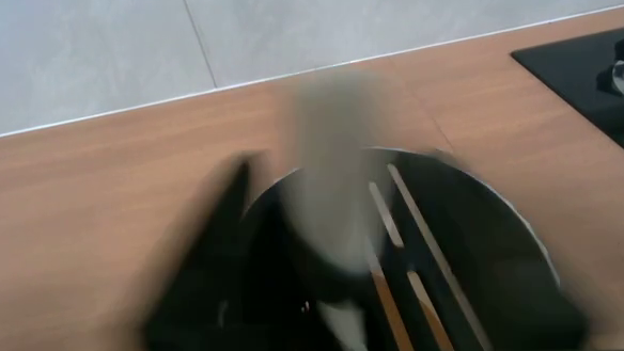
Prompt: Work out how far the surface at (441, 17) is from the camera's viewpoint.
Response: Maybe 62.5 cm.

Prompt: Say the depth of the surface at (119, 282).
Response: Looks like 37.6 cm.

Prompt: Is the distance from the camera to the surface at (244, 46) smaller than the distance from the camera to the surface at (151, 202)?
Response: No

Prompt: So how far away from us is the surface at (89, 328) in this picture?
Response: Around 34.5 cm.

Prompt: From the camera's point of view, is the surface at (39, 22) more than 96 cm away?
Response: No

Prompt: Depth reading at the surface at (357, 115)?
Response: Estimated at 53.6 cm.

